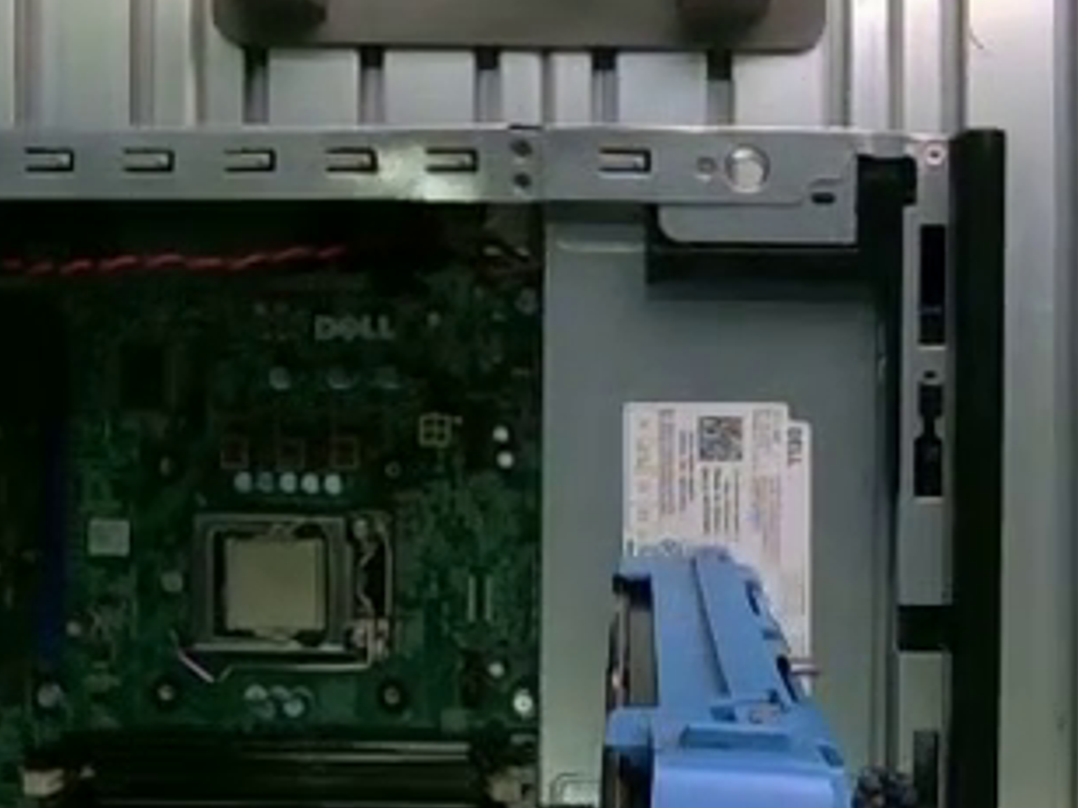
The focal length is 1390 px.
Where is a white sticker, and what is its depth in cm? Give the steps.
Pixel: (708, 463)
Edges: (624, 529), (806, 529)
Span in the image = 806 - 624 = 182 px
Real span ~ 4.1 cm
Depth = focal length * real span / span in the image = 1390 * 4.1 / 182 = 31.3 cm
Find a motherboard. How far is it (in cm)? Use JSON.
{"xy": [180, 568], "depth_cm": 45.4}
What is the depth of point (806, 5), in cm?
46.9
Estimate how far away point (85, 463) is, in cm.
45.6
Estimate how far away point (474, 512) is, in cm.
45.6
